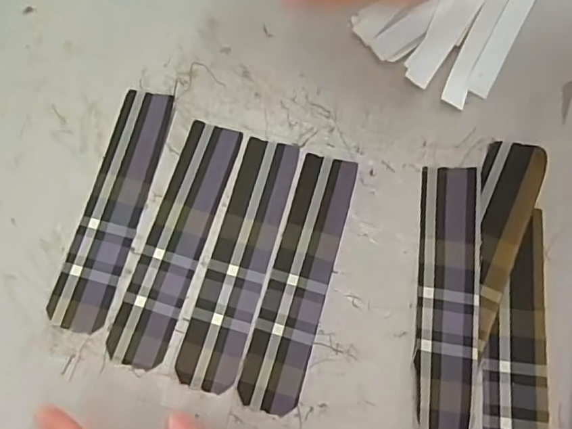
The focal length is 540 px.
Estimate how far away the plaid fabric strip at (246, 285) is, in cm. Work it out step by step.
Endpoints: (283, 144), (201, 389)
True size: about 14.2 cm
Size in pixels = sqrt((283 - 201)^2 + (389 - 144)^2) = 258 px
Depth = focal length * true size / size in pixels = 540 * 14.2 / 258 = 29.7 cm
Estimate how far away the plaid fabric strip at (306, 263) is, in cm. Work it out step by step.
Endpoints: (331, 161), (265, 412)
True size: about 14.1 cm
Size in pixels = sqrt((331 - 265)^2 + (412 - 161)^2) = 260 px
Depth = focal length * true size / size in pixels = 540 * 14.1 / 260 = 29.3 cm
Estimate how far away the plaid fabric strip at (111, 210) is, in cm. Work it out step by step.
Endpoints: (155, 94), (73, 330)
True size: about 14.2 cm
Size in pixels = sqrt((155 - 73)^2 + (330 - 94)^2) = 250 px
Depth = focal length * true size / size in pixels = 540 * 14.2 / 250 = 30.7 cm
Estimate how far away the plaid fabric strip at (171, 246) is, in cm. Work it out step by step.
Endpoints: (217, 127), (130, 366)
True size: about 14.2 cm
Size in pixels = sqrt((217 - 130)^2 + (366 - 127)^2) = 254 px
Depth = focal length * true size / size in pixels = 540 * 14.2 / 254 = 30.2 cm
